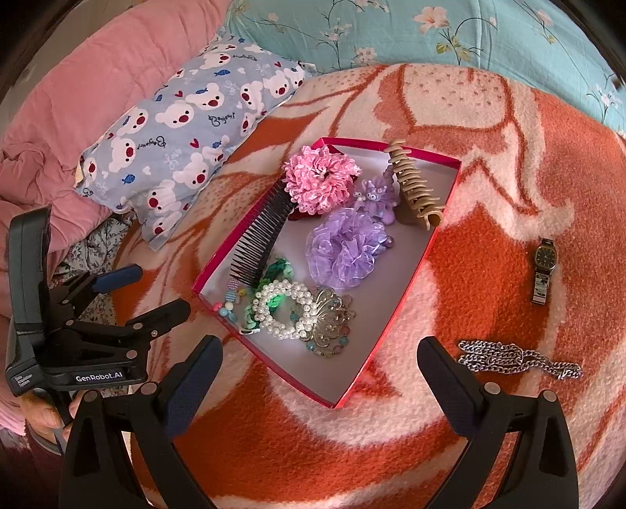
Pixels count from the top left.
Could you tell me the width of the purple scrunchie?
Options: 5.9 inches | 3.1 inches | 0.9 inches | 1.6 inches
3.1 inches
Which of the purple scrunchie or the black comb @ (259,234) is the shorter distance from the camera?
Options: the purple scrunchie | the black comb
the purple scrunchie
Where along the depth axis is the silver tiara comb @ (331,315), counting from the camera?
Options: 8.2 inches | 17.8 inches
8.2 inches
